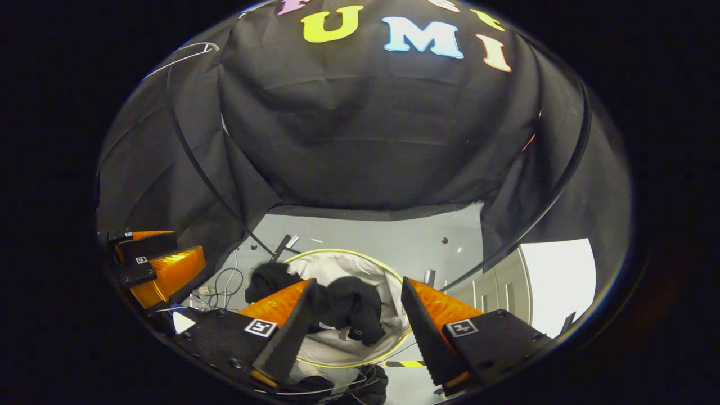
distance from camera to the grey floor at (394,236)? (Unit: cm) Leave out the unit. 117.0
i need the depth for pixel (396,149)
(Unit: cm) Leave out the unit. 81.2
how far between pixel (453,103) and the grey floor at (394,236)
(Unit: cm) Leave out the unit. 95.9
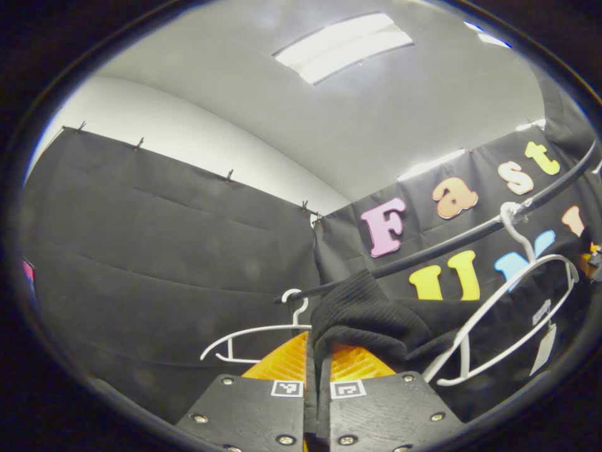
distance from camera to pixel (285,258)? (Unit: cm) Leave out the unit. 111.1
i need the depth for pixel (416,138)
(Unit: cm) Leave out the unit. 186.4
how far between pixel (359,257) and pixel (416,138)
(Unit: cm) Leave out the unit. 187.4
